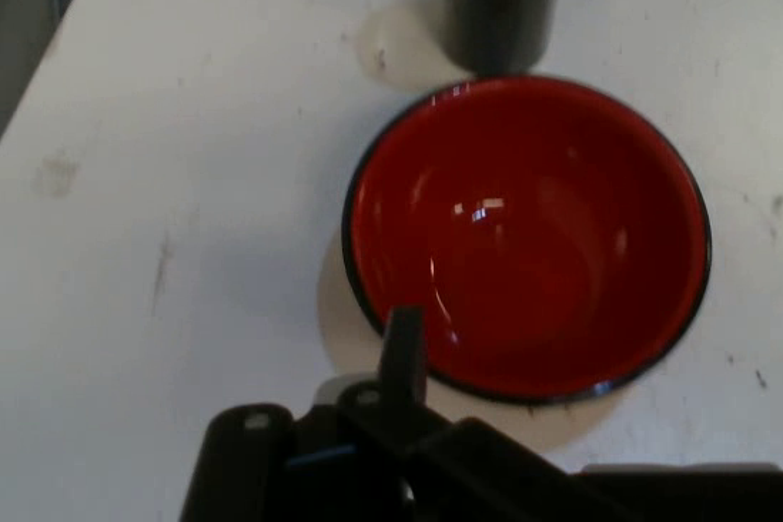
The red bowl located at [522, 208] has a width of 16 cm.
